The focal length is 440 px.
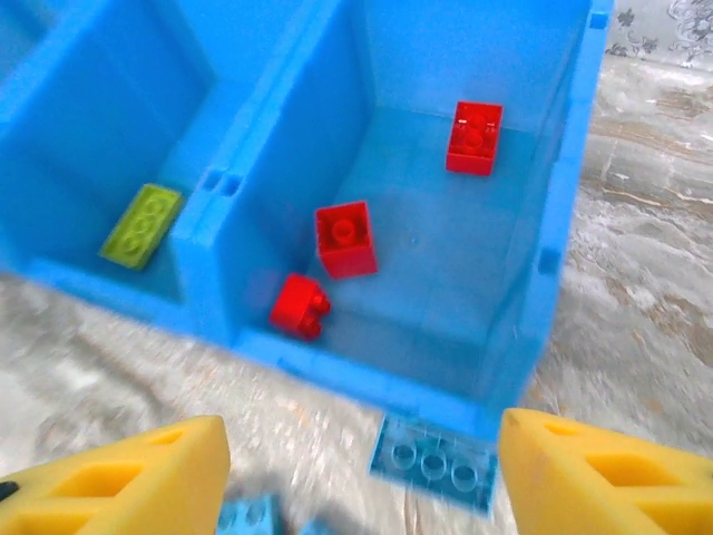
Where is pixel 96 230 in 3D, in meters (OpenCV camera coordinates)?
(-0.188, -0.027, 0.310)

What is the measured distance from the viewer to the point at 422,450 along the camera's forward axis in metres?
0.228

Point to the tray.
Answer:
[368,379]

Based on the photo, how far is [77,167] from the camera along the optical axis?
0.285 m

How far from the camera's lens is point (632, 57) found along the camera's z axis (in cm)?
34.3

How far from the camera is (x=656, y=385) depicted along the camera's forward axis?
0.246 meters

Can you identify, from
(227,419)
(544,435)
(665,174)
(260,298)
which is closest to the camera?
(544,435)

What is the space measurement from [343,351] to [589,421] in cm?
14.7

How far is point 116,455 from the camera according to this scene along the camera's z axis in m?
0.072

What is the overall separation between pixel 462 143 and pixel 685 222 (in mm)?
154

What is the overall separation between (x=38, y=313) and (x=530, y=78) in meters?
0.386

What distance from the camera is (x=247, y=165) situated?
20.5cm

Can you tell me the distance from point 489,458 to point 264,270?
0.154m

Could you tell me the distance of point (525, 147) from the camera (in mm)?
313

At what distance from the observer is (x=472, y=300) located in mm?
276

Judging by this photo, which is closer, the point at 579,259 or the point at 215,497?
the point at 215,497

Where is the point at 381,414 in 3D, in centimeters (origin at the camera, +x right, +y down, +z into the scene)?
(1.4, 8.7, 25.9)

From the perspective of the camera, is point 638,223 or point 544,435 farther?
point 638,223
